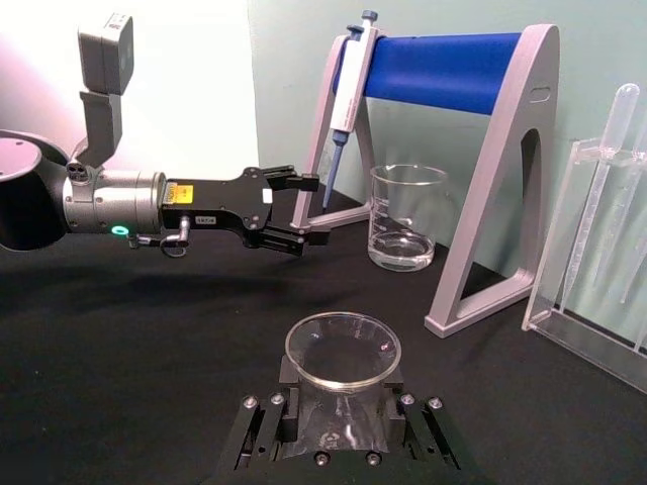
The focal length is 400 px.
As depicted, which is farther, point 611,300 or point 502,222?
point 502,222

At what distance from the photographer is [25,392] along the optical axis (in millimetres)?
318

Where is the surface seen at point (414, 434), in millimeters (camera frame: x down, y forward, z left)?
(61, 125, -30)

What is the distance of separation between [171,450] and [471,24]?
1.703ft

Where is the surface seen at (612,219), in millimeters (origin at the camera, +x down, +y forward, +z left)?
(-21, 359, -265)

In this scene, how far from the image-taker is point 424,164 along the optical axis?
575 mm

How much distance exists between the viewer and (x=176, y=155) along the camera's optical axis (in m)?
1.005

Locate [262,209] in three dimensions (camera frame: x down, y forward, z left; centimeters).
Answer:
(-2.9, 35.4, 5.2)

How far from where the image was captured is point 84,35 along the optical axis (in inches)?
9.27

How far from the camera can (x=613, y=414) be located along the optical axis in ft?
0.989

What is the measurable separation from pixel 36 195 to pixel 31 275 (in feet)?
0.750

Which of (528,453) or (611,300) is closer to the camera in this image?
(528,453)

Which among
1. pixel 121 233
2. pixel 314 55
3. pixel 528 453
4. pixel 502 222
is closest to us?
pixel 528 453

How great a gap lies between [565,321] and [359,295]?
20.8 centimetres

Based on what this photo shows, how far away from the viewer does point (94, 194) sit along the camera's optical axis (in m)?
0.326

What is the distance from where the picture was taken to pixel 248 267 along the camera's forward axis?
0.506 metres

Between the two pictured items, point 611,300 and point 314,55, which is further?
point 314,55

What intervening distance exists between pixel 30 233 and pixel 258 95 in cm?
76.1

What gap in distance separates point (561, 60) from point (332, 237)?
347 mm

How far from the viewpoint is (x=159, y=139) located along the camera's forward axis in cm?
97.3

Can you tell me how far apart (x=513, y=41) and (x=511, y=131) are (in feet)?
0.247

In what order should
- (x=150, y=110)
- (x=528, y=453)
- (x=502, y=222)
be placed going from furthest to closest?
(x=150, y=110), (x=502, y=222), (x=528, y=453)

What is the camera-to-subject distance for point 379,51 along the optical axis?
46.1cm
